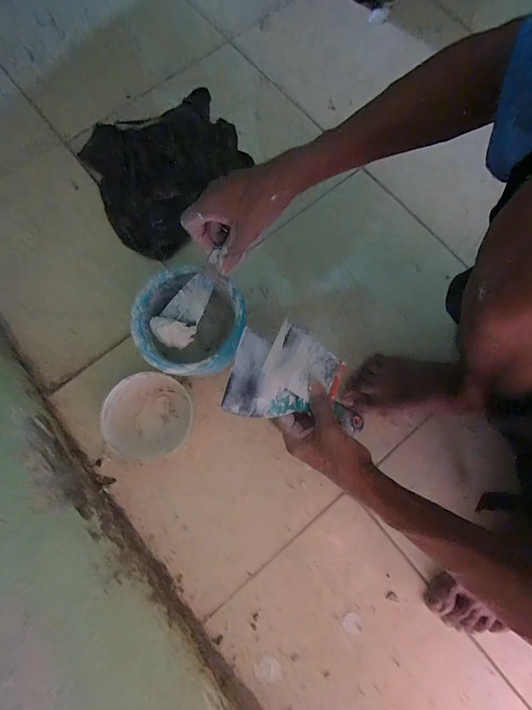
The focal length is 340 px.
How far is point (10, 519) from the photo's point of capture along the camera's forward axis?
1.050 feet

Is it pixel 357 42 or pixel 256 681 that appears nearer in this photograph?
pixel 256 681

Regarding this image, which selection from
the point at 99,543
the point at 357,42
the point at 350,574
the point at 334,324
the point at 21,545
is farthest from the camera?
the point at 357,42

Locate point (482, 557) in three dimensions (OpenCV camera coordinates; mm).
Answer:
(188, 176, 297)

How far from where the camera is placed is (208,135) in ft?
2.073

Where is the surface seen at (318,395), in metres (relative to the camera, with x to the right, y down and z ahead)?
(0.062, 0.048, 0.406)

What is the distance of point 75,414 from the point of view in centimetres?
52.1

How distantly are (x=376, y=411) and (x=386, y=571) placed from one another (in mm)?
221

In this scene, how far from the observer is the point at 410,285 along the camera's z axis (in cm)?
58.0

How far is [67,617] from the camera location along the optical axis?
0.300 meters

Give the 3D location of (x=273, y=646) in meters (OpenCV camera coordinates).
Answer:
(0.009, 0.386, 0.454)

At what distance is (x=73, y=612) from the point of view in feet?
1.013

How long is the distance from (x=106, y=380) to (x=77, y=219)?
302 millimetres

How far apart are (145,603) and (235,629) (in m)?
0.134

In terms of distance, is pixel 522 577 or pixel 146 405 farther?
pixel 146 405

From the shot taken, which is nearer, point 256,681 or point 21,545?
point 21,545

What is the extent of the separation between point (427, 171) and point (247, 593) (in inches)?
27.92

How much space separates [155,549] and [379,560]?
1.035 feet

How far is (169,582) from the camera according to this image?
18.48 inches

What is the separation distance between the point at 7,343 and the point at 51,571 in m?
0.367

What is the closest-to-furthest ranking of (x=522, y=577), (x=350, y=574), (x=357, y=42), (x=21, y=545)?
(x=522, y=577)
(x=21, y=545)
(x=350, y=574)
(x=357, y=42)

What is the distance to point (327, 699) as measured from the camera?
44.7 cm

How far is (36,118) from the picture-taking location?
658mm
